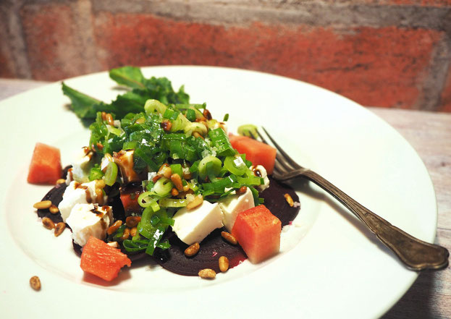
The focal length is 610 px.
How wide must the gripper open to fit around the watermelon cube at (258,233) in cm? 2.1 centimeters
Let me know whether the salad exceeds 5 centimeters in width. True or false? true
Find the depth of the red brick at (281,53). Give it in cm. 41.4 centimeters
Give me the depth of the watermelon cube at (258,233). Give it in cm. 24.2 centimeters
Which of the white cheese chunk at (197,222) and the arugula leaf at (129,97) is the camera farther from? the arugula leaf
